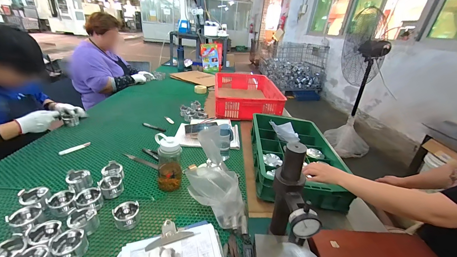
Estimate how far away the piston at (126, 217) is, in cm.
55.2
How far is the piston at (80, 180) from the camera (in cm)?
64.4
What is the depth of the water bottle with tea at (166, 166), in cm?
65.1
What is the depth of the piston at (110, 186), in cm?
63.0
